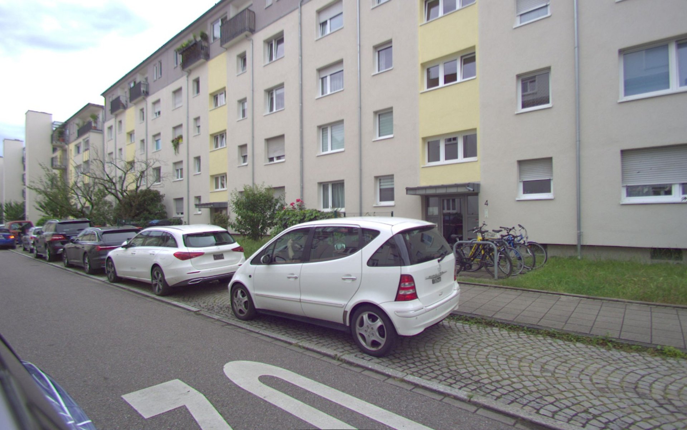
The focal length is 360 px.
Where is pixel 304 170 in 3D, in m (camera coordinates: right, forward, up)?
(-1.70, 18.06, 2.13)

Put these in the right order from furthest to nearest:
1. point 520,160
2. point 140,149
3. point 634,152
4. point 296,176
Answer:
1. point 140,149
2. point 296,176
3. point 520,160
4. point 634,152

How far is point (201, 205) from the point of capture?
24957 millimetres

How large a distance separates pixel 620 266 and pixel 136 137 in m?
36.1

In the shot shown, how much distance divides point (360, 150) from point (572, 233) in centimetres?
844

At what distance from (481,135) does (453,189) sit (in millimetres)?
3894

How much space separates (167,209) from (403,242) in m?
28.4

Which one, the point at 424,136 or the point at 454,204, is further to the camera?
the point at 454,204

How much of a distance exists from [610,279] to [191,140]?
1013 inches

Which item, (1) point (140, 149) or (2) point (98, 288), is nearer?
(2) point (98, 288)

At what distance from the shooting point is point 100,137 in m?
43.5

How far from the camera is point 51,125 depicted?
49.7m

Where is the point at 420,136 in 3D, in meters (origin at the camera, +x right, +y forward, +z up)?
(3.17, 13.77, 2.89)

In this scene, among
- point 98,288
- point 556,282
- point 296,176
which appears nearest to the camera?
point 556,282

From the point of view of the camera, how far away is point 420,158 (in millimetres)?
13771

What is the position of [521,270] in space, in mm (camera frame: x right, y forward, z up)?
(4119, 8013, -1238)

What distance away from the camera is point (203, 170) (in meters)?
24.8

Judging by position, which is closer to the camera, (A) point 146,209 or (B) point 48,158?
(A) point 146,209

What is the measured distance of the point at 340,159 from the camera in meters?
16.4

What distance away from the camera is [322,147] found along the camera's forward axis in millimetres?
17690

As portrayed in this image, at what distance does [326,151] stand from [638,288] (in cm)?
1331

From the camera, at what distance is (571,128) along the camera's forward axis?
10.5 meters

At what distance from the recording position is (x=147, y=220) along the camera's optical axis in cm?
2614
